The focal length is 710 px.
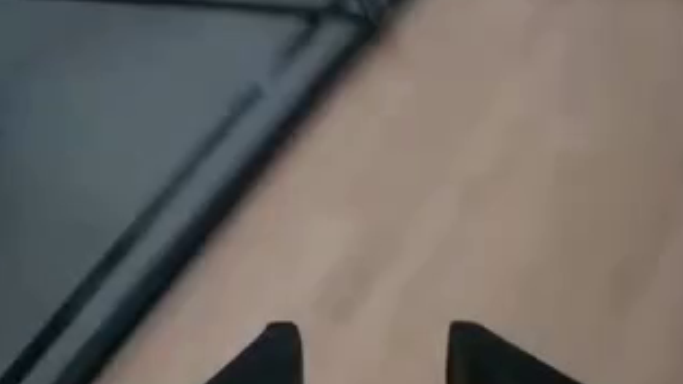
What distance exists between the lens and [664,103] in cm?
56.9

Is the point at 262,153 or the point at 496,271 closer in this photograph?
the point at 496,271

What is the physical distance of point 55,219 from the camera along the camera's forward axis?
201.6 cm

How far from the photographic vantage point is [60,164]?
2208 millimetres

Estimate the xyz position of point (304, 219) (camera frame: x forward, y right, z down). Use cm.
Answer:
(60.5, -3.2, 2.4)

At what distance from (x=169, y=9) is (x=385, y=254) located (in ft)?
7.742

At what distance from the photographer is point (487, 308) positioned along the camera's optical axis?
19.16 inches

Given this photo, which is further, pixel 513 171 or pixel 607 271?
pixel 513 171

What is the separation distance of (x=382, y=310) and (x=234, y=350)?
0.117 m

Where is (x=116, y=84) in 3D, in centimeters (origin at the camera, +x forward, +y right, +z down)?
(242.6, -77.4, -36.9)

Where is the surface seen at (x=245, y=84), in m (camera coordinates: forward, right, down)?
(2.165, -0.294, -0.325)

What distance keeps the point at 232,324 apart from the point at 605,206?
293 mm

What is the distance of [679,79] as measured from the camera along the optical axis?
1.905 ft

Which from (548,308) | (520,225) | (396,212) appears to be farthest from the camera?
(396,212)

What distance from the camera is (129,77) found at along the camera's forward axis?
243.3 centimetres

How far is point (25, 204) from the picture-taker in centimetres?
212.0

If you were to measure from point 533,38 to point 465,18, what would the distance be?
8.3cm

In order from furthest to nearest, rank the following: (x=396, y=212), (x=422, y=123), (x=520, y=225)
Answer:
(x=422, y=123), (x=396, y=212), (x=520, y=225)

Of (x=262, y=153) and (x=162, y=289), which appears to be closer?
(x=162, y=289)

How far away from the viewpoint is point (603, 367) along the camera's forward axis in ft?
1.415

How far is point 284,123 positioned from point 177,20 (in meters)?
2.066

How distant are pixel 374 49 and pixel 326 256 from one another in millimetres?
273

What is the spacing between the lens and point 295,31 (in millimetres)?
2281
